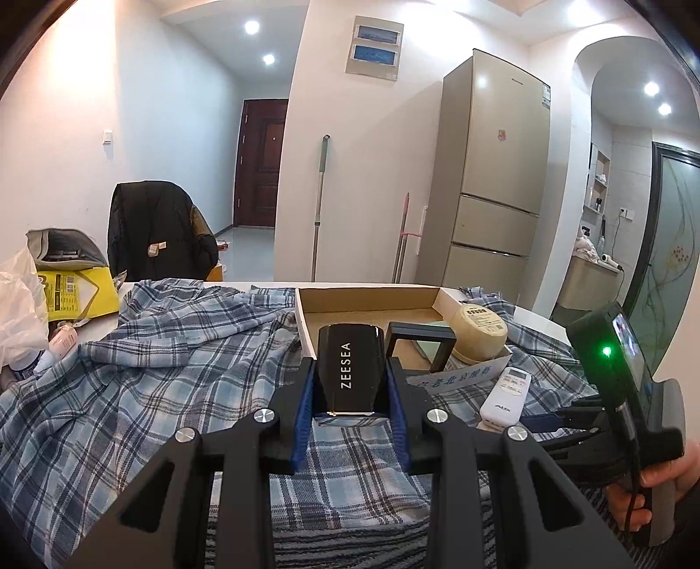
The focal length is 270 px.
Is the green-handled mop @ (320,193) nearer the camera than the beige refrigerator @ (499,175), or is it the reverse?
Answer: the beige refrigerator
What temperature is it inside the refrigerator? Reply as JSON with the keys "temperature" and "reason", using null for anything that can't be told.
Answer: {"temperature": null, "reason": "The photo can't show how cold it is inside the refrigerator."}
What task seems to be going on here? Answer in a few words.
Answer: Moving a black ZEESEA item with a gripper
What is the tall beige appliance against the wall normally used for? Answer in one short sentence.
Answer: It is used to keep food and drinks cold.
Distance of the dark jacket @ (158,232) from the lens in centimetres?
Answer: 107.0 centimeters
